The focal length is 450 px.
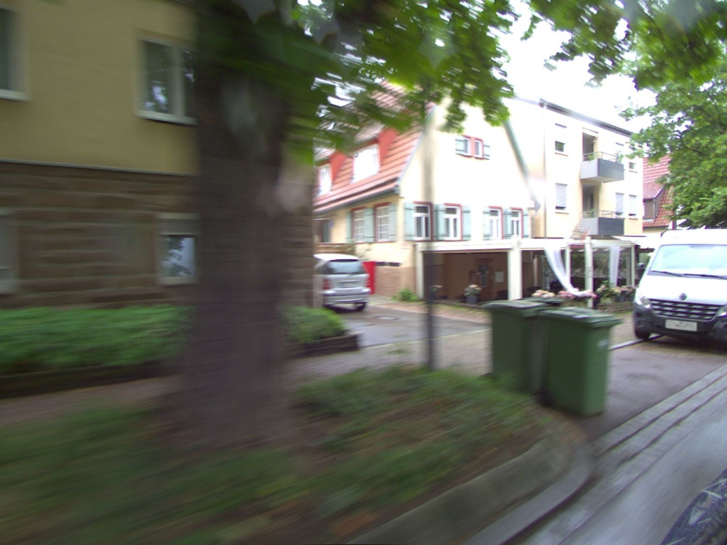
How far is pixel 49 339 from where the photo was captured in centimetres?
498

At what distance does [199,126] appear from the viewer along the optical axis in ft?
8.51

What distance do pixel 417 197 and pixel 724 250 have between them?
9.16 meters

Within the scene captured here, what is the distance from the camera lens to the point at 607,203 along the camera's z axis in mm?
25378

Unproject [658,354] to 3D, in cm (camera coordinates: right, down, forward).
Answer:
(524, 141, 813)

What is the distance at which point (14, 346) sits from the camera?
482 centimetres

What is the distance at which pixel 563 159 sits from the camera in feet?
73.1

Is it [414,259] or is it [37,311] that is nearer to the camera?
[37,311]

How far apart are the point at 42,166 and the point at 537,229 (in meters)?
19.8

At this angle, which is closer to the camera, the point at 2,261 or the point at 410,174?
the point at 2,261

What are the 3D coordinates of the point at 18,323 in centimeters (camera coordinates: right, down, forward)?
(-402, 57, 519)

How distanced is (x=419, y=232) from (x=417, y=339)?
8720mm

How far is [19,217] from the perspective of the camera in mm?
6344

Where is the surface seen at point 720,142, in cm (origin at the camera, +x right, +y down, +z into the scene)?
(1184, -415, 1516)

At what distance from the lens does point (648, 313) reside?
9.46 metres

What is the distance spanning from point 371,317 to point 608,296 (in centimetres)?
880

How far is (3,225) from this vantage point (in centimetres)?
642

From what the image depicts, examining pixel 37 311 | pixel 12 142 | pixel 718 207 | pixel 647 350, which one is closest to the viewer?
pixel 37 311

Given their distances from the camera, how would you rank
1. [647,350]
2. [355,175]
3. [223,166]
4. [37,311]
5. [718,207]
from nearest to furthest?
1. [223,166]
2. [37,311]
3. [647,350]
4. [355,175]
5. [718,207]

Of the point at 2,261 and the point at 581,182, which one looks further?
the point at 581,182

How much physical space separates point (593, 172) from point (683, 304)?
52.4ft

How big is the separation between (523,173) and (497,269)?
4.85 metres

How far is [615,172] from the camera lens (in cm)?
2340
